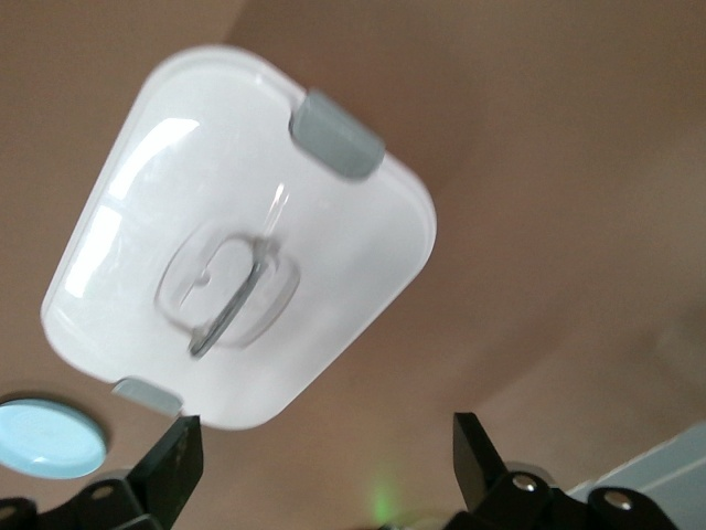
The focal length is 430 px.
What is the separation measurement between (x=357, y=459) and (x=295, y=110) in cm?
63.5

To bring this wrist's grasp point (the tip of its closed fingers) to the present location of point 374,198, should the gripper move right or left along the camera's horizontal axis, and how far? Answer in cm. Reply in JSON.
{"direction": "right", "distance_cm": 2.5}

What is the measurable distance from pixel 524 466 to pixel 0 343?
0.85m

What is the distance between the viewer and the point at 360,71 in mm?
407

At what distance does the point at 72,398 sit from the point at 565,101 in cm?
77.2

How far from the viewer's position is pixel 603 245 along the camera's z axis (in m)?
0.52

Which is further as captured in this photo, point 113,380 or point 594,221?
point 594,221

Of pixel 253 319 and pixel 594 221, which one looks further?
pixel 594 221

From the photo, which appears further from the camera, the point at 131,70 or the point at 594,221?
the point at 594,221

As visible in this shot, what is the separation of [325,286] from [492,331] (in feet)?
1.05

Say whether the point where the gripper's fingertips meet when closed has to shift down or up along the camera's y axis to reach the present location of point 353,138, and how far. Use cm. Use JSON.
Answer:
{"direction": "up", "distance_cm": 14.6}

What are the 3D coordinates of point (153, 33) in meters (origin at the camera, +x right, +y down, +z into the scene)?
(-0.184, -0.213, 0.387)

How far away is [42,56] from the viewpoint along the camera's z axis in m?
0.40

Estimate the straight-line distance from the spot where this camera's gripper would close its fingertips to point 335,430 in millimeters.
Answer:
567

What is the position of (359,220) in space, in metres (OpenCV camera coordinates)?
(0.003, -0.035, 0.321)

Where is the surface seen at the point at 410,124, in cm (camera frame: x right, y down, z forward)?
(5.7, -14.5, 43.5)

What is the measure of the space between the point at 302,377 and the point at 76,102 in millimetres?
351

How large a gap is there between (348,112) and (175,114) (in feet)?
0.64

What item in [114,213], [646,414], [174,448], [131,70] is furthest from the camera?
[646,414]

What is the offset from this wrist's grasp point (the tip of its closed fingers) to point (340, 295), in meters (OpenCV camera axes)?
(-0.002, -0.036, 0.198)

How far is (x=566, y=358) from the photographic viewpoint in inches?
24.12

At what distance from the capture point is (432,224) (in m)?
0.33

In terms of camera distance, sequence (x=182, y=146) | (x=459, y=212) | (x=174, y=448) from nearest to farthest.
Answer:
(x=174, y=448), (x=182, y=146), (x=459, y=212)

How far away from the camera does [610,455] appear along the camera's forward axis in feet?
2.44

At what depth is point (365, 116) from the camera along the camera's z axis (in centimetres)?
43.0

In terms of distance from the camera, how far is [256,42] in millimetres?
392

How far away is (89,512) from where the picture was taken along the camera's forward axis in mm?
96
